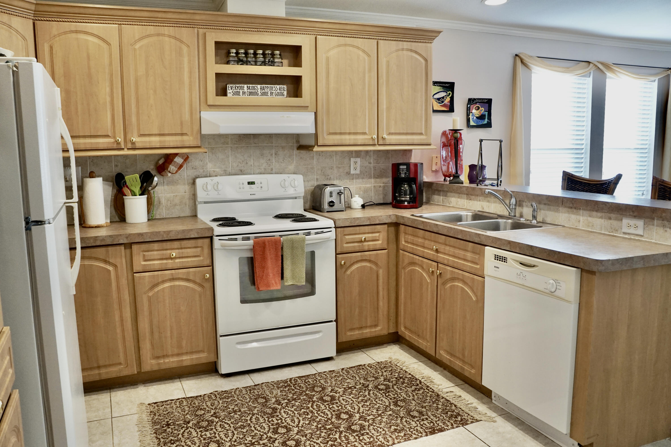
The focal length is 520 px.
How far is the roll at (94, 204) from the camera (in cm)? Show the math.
Edge pixels: (91, 177), (95, 225)
Physical span: about 28.9 cm
Span in the image = sqrt((95 - 91)^2 + (225 - 177)^2) = 48 px
Distance from the camera = focal length * physical span / span in the image = 520 * 28.9 / 48 = 313.1 cm
